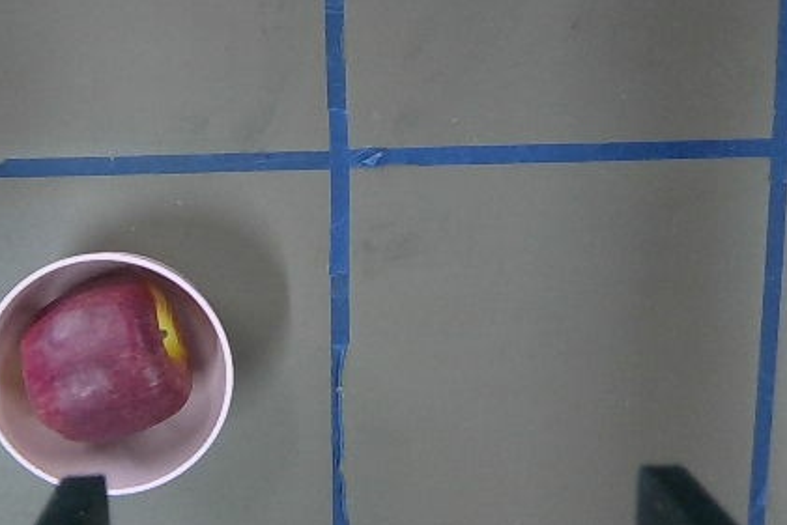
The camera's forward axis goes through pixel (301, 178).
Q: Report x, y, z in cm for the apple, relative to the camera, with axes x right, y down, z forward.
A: [-9.0, 8.8, 39.8]
